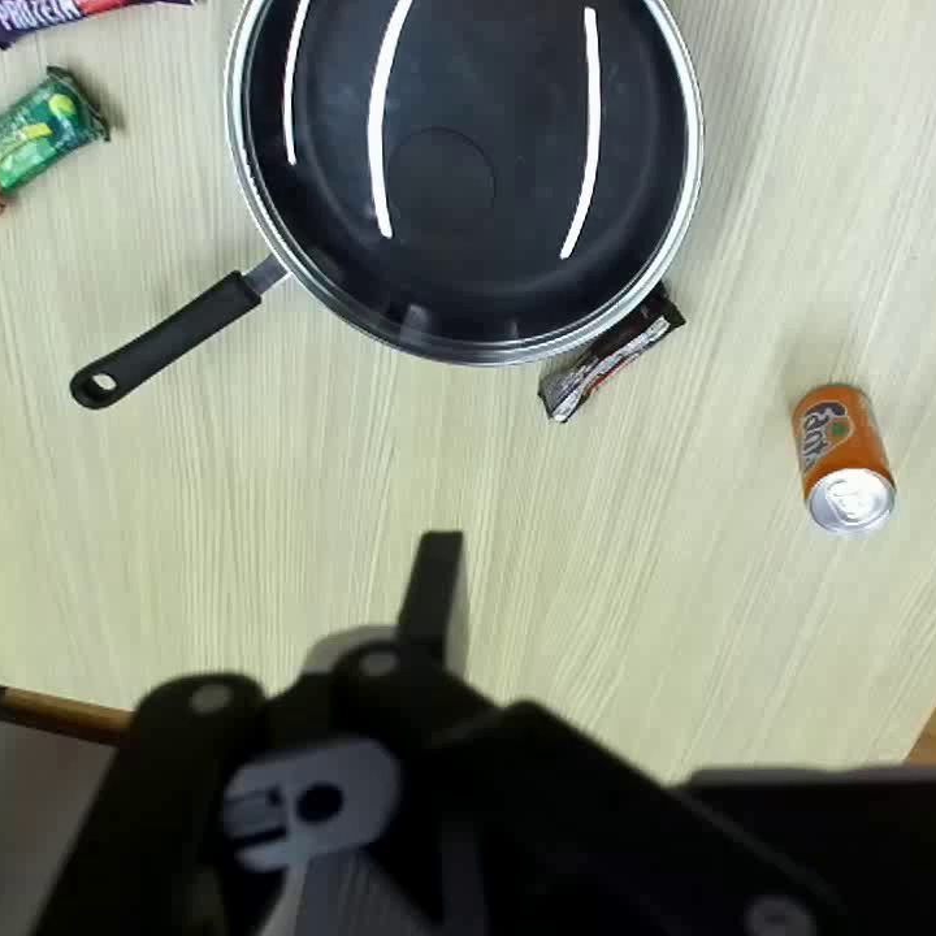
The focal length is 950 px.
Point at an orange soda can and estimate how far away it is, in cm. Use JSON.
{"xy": [846, 458], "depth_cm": 60.3}
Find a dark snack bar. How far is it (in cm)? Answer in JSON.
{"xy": [612, 352], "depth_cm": 65.5}
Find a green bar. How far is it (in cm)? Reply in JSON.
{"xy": [24, 141], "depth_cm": 62.0}
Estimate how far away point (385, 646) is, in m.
0.12
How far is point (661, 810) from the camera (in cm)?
8.1
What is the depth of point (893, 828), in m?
0.09
